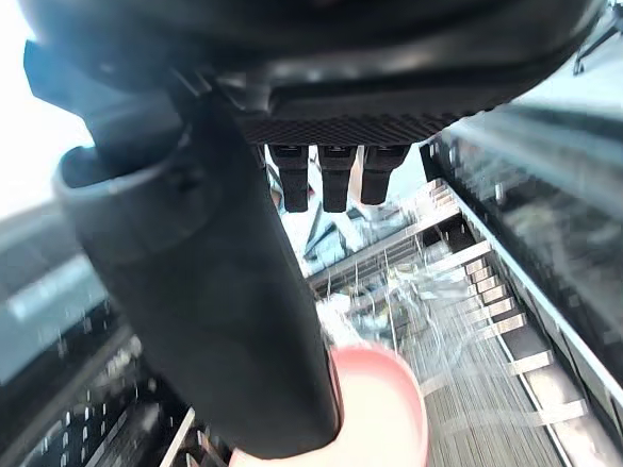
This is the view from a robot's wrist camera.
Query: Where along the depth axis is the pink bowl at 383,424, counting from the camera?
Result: 29.9 centimeters
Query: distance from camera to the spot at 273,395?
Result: 7.1 centimeters
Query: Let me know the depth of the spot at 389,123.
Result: 6.6 centimeters
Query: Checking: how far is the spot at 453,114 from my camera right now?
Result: 6.0 centimeters
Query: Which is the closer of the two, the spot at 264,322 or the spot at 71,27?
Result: the spot at 71,27
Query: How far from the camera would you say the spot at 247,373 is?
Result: 6.6 centimeters
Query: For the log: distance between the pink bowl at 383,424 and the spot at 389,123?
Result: 31.3 centimeters
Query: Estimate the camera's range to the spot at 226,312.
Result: 5.9 centimeters
